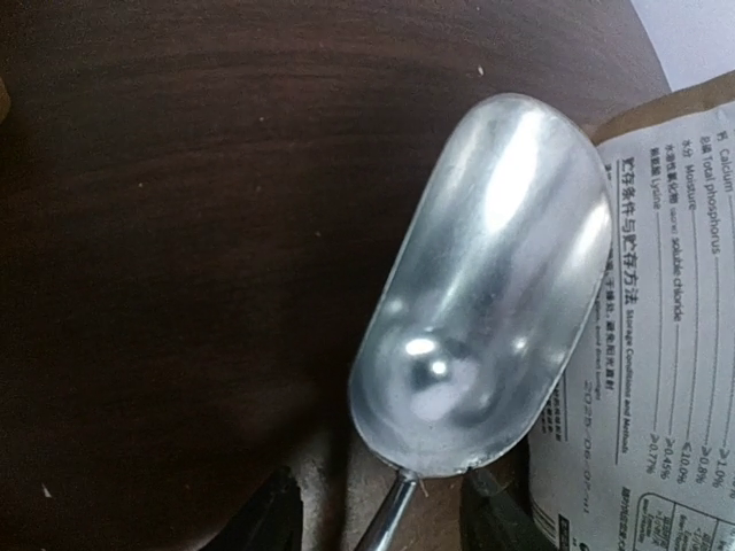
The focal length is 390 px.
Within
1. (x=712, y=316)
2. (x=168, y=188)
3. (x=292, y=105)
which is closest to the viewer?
(x=712, y=316)

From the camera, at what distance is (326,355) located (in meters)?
0.12

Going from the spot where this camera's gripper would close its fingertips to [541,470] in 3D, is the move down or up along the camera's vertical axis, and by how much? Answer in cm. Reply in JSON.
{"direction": "down", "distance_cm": 2.2}

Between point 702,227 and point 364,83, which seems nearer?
point 702,227

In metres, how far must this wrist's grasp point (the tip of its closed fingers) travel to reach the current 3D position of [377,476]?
0.04

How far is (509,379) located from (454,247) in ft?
0.13

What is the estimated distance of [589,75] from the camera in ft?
0.83

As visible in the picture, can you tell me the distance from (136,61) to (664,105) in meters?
0.17

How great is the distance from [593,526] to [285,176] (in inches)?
6.31

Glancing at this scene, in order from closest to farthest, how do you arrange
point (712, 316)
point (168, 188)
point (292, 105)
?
point (712, 316) → point (168, 188) → point (292, 105)

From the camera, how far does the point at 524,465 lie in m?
0.17

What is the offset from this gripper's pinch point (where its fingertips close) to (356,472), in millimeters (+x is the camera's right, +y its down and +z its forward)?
(-9, 11, 30)

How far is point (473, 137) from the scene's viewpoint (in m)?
0.09

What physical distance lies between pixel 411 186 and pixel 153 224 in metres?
0.09

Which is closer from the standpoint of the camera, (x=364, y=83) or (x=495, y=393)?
(x=495, y=393)

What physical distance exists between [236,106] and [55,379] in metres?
0.10

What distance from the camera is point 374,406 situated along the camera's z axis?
9.6cm

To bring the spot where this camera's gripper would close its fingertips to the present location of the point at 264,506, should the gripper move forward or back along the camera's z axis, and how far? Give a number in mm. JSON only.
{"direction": "back", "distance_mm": 22}

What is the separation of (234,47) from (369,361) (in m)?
0.12

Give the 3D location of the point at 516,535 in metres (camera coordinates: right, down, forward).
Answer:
(0.026, 0.047, 0.060)

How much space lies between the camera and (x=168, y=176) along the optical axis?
101 millimetres

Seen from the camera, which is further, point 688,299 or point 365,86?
point 365,86

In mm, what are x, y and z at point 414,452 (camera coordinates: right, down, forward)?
(10, 45, 99)

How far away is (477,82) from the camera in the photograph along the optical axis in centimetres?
17.4

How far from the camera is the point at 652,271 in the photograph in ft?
0.28

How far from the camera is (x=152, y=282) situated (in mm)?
97

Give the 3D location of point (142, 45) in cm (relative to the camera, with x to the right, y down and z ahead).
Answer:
(-7.9, -8.1, 9.6)
